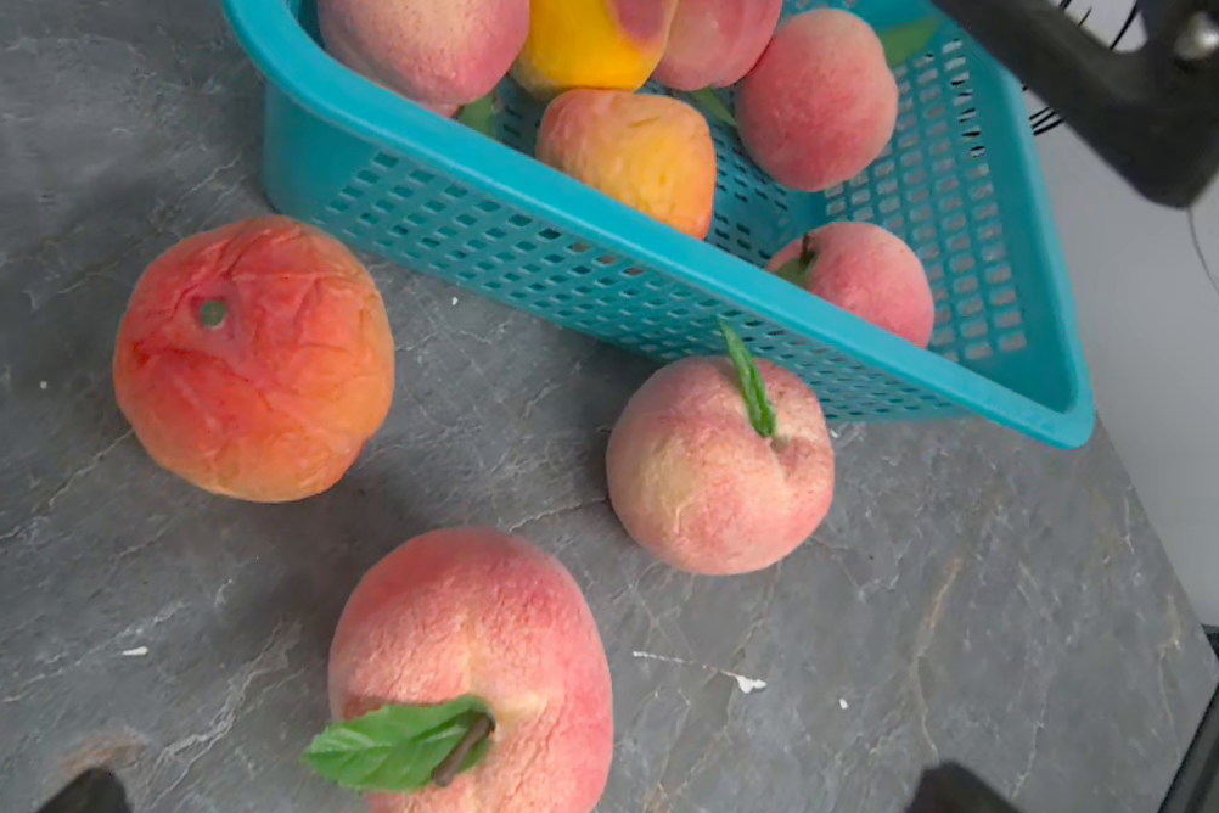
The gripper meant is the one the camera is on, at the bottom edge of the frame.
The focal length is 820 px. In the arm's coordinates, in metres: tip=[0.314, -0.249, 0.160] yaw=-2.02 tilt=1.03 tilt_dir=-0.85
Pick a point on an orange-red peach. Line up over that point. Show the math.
Orange-red peach: pixel (464, 617)
Where the gripper would land: (196, 772)
Error right in the picture ~ 0.042 m
Error up in the picture ~ 0.032 m
Picture right, in the arm's axes = (cos(yaw), sin(yaw)) = (cos(-2.02), sin(-2.02)) = (-0.434, -0.901)
Picture up, in the arm's axes = (-sin(yaw), cos(yaw)) = (0.901, -0.434)
Move = error right * picture right + error up * picture up = 0.042 * (-0.434, -0.901) + 0.032 * (0.901, -0.434) = (0.011, -0.052) m
Target = tip + move = (0.314, -0.249) + (0.011, -0.052) = (0.325, -0.301) m
Length of the move = sqrt(0.011**2 + (-0.052)**2) = 0.053 m
Already lined up (within 0.02 m)? 0.053 >= 0.02, so no
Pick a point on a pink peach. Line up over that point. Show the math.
Pink peach: pixel (820, 90)
Where the gripper would land: (196, 772)
Error right in the picture ~ 0.224 m
Error up in the picture ~ 0.263 m
Picture right, in the arm's axes = (cos(yaw), sin(yaw)) = (cos(-2.02), sin(-2.02)) = (-0.434, -0.901)
Picture up, in the arm's axes = (-sin(yaw), cos(yaw)) = (0.901, -0.434)
Move = error right * picture right + error up * picture up = 0.224 * (-0.434, -0.901) + 0.263 * (0.901, -0.434) = (0.140, -0.316) m
Target = tip + move = (0.314, -0.249) + (0.140, -0.316) = (0.454, -0.565) m
Length of the move = sqrt(0.140**2 + (-0.316)**2) = 0.346 m
Already lined up (within 0.02 m)? 0.346 >= 0.02, so no
